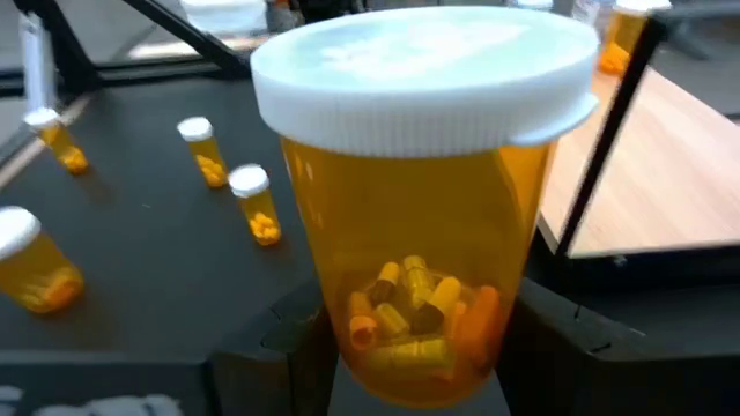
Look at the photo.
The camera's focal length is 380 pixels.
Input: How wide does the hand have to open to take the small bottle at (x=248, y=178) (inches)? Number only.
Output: 0.9
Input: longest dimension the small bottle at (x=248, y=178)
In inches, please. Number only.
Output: 2.6
